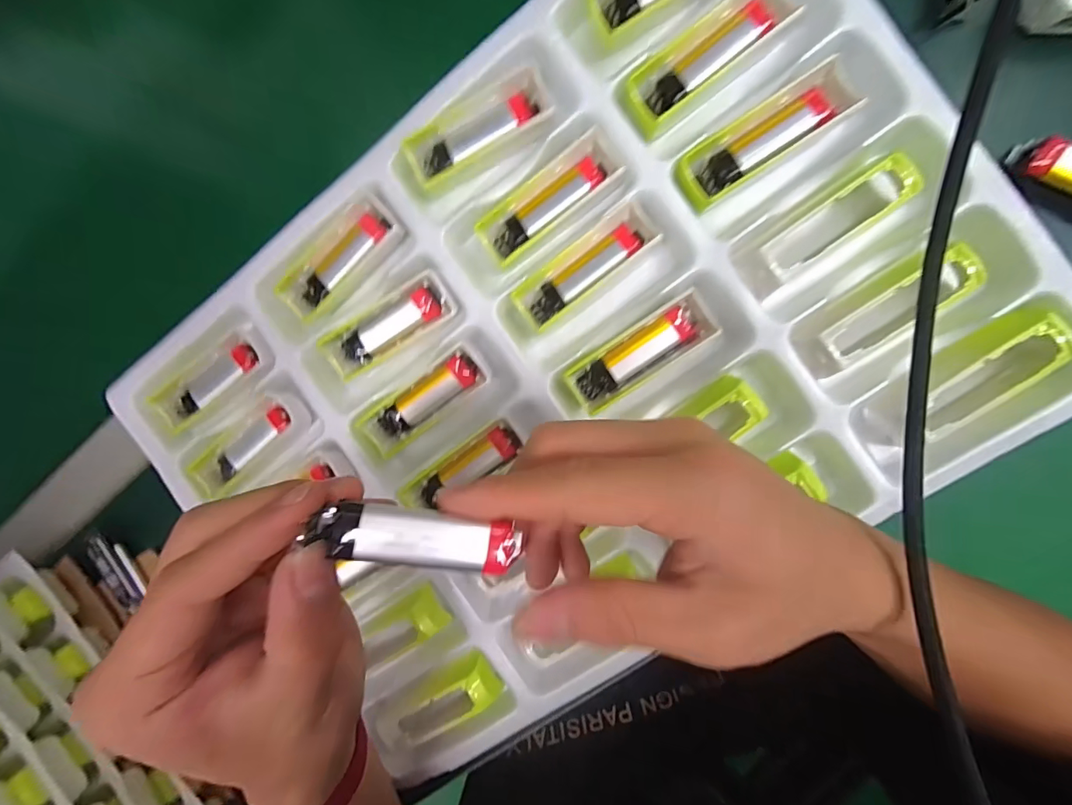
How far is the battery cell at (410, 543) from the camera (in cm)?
14.5
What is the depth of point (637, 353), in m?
0.245
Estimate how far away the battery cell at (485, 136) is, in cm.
25.3
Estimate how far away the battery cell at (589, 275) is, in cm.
25.1
